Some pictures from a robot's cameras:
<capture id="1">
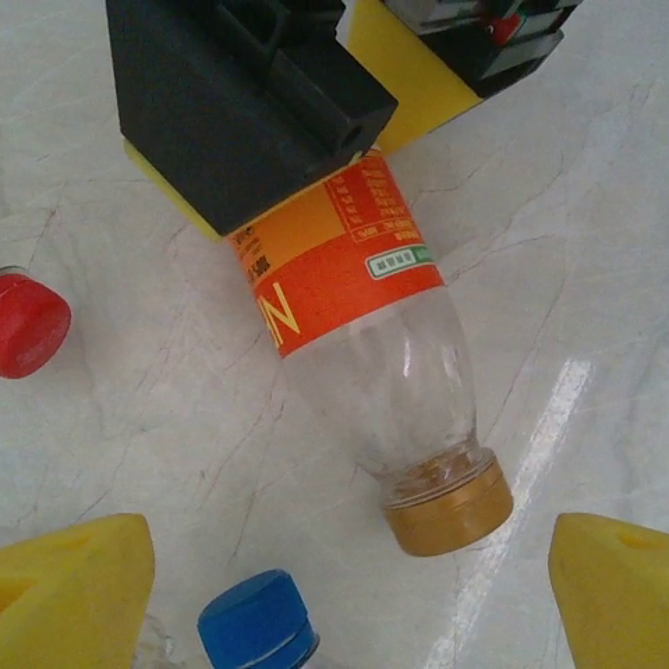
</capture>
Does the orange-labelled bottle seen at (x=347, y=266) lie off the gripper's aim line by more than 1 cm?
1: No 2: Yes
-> 2
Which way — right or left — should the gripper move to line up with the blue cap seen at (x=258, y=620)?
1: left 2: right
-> 1
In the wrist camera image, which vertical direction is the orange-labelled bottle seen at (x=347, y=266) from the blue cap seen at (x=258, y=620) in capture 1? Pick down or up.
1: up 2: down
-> 1
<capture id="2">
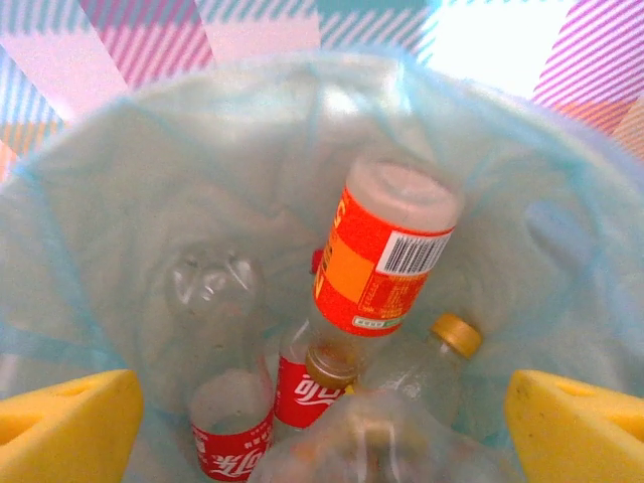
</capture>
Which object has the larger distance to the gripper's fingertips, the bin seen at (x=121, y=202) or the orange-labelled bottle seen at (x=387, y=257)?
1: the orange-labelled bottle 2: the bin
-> 2
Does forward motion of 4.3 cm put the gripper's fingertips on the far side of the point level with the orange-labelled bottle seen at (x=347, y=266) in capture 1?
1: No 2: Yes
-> 1
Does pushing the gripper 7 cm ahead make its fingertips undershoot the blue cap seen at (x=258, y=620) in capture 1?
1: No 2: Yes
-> 1
